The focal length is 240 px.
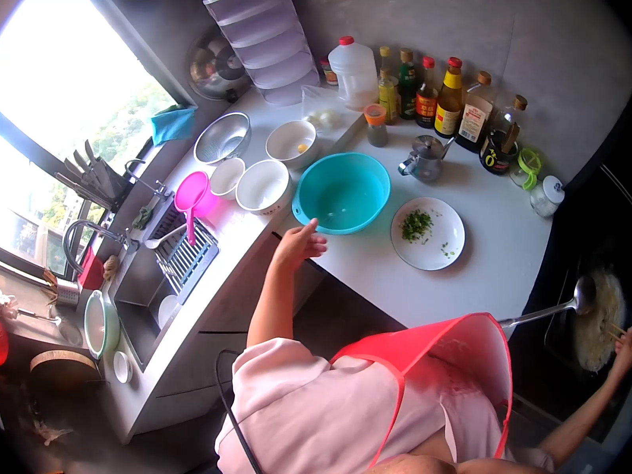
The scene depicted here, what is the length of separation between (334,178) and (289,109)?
39.7cm

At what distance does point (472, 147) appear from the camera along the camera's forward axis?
1.950 ft

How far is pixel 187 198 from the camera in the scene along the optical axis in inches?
25.76

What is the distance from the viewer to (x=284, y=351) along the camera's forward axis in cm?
35.2

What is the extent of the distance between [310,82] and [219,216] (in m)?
0.590

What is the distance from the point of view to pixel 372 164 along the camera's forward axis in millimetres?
592

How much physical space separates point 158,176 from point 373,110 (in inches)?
32.57

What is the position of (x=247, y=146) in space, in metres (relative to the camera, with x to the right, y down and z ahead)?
(-0.232, -0.308, 0.763)

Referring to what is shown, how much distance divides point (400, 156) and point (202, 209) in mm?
637

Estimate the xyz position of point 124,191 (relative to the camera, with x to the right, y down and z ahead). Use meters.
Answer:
(-0.757, -0.178, 0.726)

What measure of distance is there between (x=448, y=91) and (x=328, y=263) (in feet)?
1.875

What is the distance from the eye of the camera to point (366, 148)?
0.702 m

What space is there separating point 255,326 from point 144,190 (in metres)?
0.744

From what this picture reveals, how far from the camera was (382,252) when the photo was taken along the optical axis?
57.4 centimetres

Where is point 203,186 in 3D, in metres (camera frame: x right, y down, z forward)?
(-0.330, -0.146, 0.647)

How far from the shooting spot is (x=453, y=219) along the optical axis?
522 mm

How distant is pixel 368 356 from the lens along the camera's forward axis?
33.7 centimetres

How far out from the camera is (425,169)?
1.866ft
